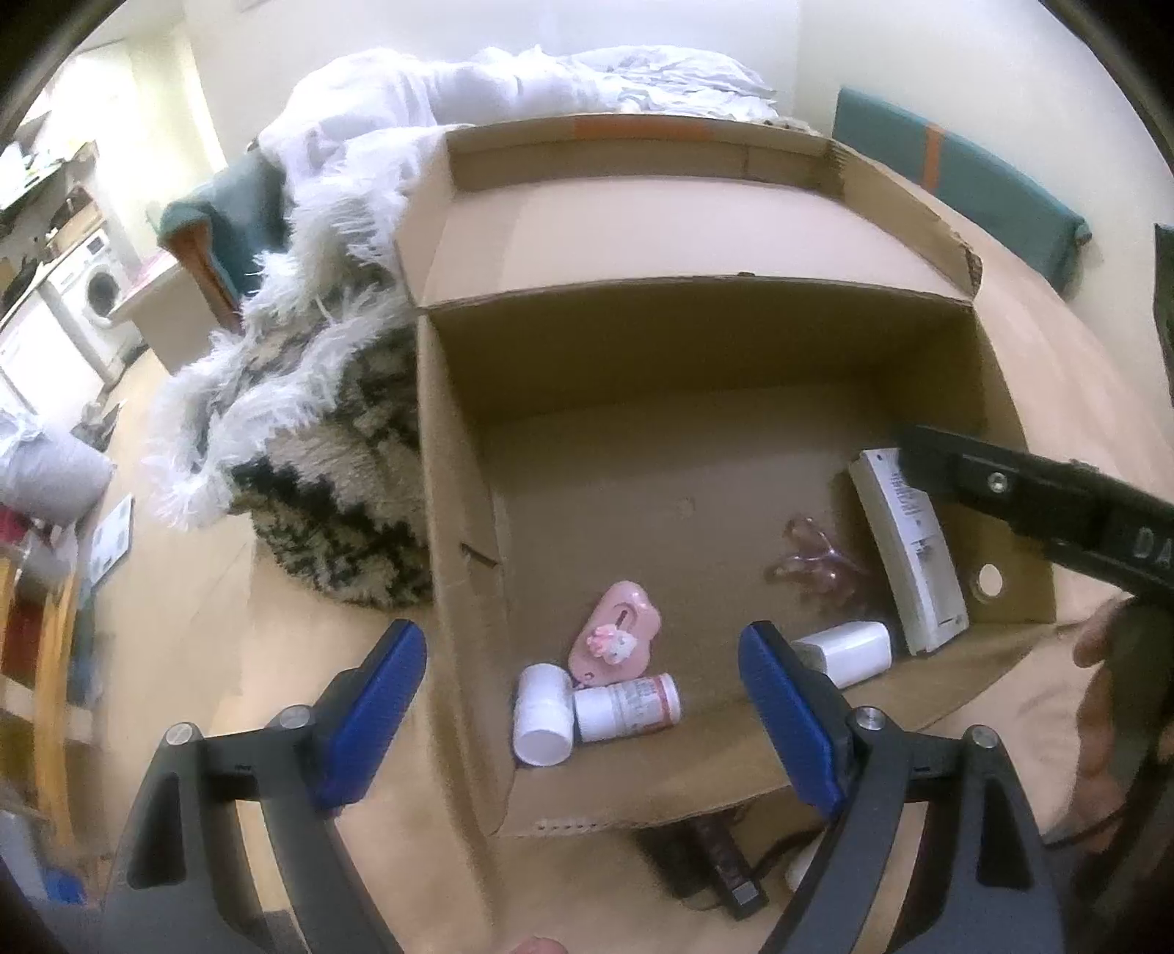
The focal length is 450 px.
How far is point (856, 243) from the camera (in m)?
0.19
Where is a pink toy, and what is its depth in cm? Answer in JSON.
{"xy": [613, 650], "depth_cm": 20.0}
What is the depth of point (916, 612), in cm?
19.0
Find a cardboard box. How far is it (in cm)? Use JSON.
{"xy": [670, 323], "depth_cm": 17.8}
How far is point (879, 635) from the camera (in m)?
0.18
